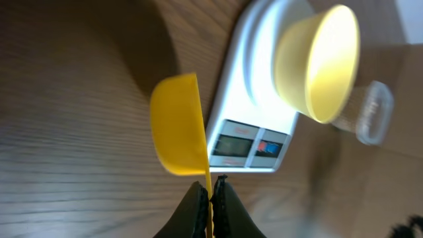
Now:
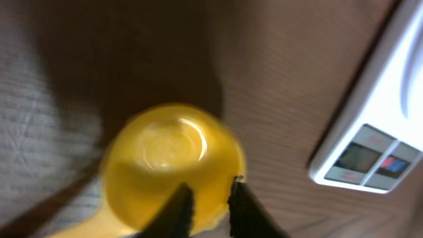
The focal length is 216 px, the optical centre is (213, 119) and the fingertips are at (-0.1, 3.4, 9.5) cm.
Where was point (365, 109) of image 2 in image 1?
[224, 107]
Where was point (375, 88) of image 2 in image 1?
[226, 92]
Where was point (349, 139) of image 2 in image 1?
[216, 132]
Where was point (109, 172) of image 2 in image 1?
out of view
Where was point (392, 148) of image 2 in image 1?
[260, 134]
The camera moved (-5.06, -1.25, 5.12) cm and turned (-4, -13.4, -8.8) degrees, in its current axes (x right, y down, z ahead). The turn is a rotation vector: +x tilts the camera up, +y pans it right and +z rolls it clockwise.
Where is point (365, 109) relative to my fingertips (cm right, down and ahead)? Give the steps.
Match in image 1: (224, 107)
Lens distortion: small
Without the rotation = (224, 107) rotated by (4, 13.4, 8.8) degrees = (279, 97)
Disparity in x = 279 − 365 = -86 px
Pixels from centre = 279 − 213 = 66 px
Depth = (focal length × move right − pixels from centre × move ahead) / disparity = (216 × (-5.06) − 66 × 5.12) / (-86) = (-1092.96 − 337.92) / (-86) = -1430.88 / (-86) = 16.6 cm
Right of the camera ≈ 11.9 cm
Down from the camera ≈ -0.8 cm
From the fingertips = (right, down, depth) − fingertips = (11.9, -0.8, 16.6) − (-0.1, 3.4, 9.5) = (12.0, -4.2, 7.1) cm
Between the fingers? no
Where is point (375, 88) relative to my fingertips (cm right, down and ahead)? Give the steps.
Match in image 1: (226, 92)
Lens distortion: small
Without the rotation = (226, 92) rotated by (4, 13.4, 8.8) degrees = (284, 81)
Disparity in x = 284 − 375 = -91 px
Pixels from centre = 284 − 213 = 71 px
Depth = (focal length × move right − pixels from centre × move ahead) / disparity = (216 × (-5.06) − 71 × 5.12) / (-91) = (-1092.96 − 363.52) / (-91) = -1456.48 / (-91) = 16.0 cm
Right of the camera ≈ 12.3 cm
Down from the camera ≈ -2.3 cm
From the fingertips = (right, down, depth) − fingertips = (12.3, -2.3, 16.0) − (-0.1, 3.4, 9.5) = (12.4, -5.7, 6.5) cm
Between the fingers? no
